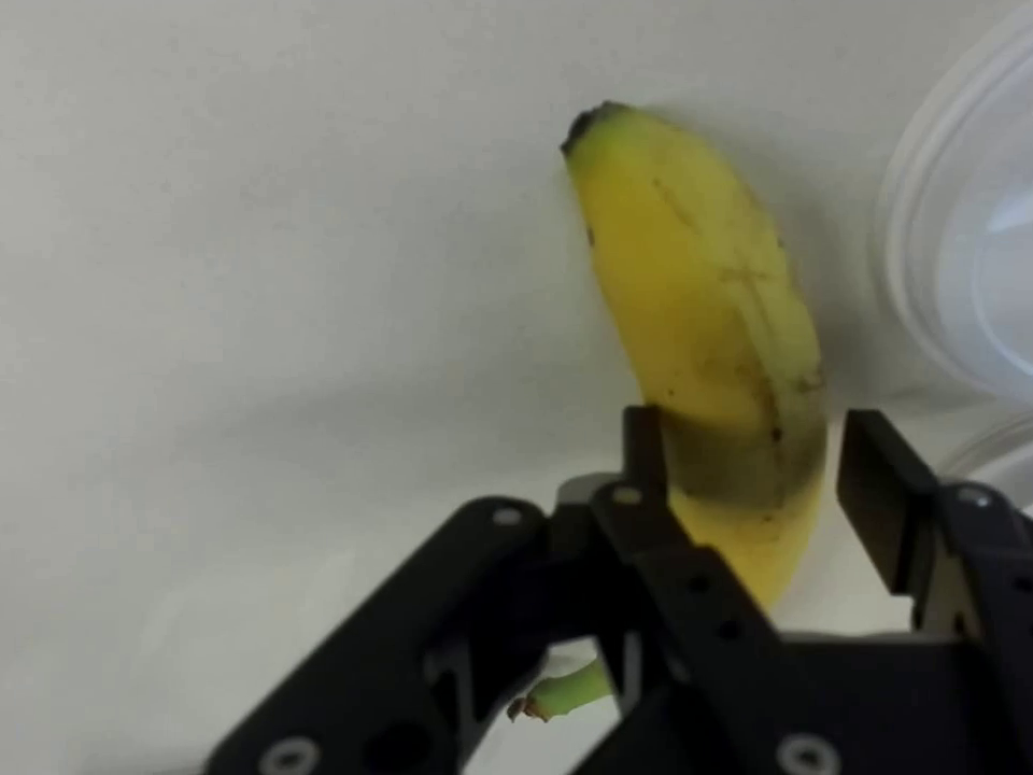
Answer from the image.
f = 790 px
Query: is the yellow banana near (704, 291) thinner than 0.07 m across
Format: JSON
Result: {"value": true}
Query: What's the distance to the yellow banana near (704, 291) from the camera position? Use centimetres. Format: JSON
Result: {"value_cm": 14.5}
